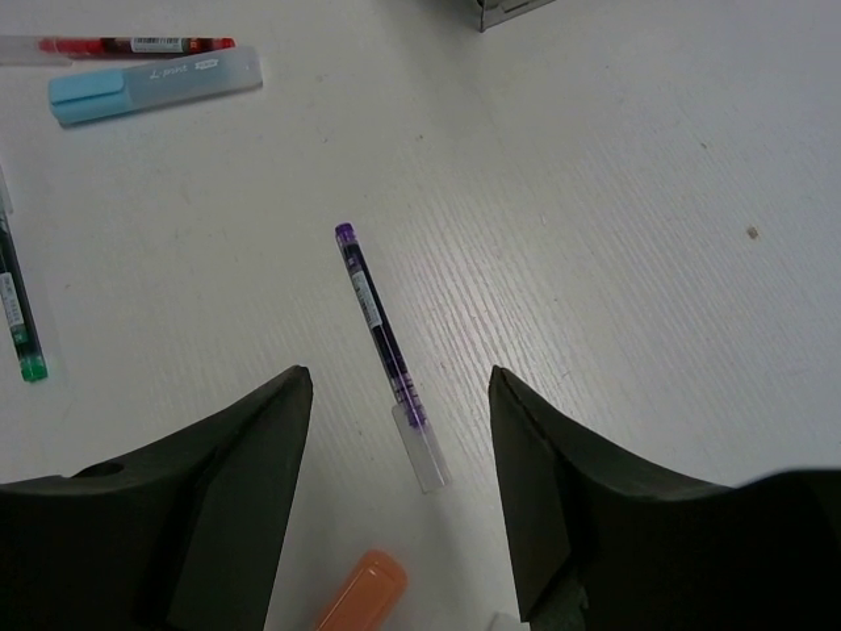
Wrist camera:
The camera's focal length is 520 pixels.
* **sideways alignment to the teal marker at (13, 292) (metres; positive means right):** -0.21
* **gripper tip distance to the orange cap at (372, 590) (metres):** 0.13
* **the red pen at (92, 46) horizontal side vs hand:** left
